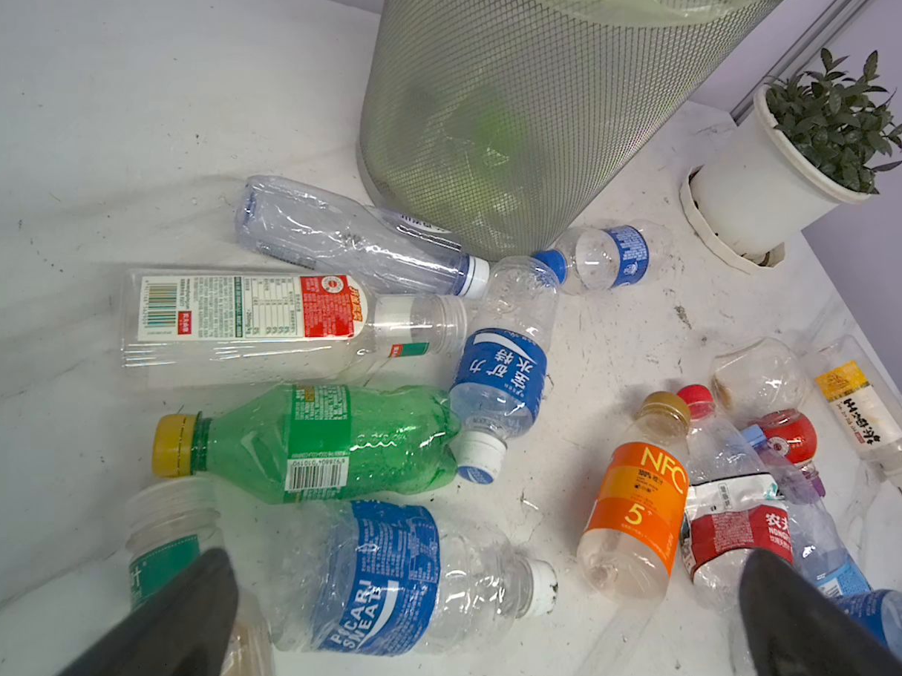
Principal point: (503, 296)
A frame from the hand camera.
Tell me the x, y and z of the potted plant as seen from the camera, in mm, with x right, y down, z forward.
(342, -146, 548)
